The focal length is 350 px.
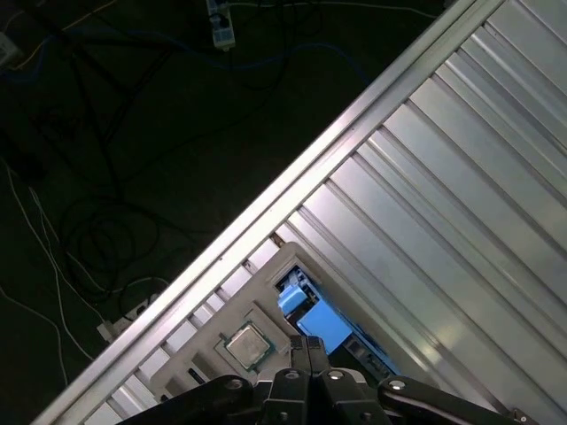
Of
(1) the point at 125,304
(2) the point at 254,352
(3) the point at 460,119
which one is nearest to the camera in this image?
(2) the point at 254,352

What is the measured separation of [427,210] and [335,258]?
10.9cm

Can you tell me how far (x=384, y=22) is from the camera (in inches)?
47.88

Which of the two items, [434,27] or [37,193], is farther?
[37,193]

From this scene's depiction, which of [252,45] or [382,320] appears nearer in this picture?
[382,320]

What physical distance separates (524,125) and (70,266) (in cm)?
132.6

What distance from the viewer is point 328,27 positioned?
1212 millimetres

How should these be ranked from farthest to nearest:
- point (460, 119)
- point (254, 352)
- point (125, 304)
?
1. point (125, 304)
2. point (460, 119)
3. point (254, 352)

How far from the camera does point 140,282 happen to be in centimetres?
119.0

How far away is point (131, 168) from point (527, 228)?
115.7 centimetres

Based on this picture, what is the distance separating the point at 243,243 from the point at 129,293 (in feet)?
3.23

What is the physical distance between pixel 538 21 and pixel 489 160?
15.9cm

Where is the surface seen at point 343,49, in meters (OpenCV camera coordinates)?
(0.208, -0.584, 1.210)

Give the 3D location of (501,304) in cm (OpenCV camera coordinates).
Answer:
(22.6, 9.0, 36.0)

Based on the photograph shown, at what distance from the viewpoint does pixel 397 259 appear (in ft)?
1.19

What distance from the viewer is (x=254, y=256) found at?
0.36 meters

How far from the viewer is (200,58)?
120.6 cm

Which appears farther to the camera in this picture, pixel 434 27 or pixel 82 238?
pixel 82 238

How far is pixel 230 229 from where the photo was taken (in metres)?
0.36

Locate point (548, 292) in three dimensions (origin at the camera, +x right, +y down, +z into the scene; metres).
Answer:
(0.275, 0.078, 0.359)

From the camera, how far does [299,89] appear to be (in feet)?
3.95

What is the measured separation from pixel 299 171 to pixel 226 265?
12.4 centimetres

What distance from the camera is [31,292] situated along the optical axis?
1207 mm
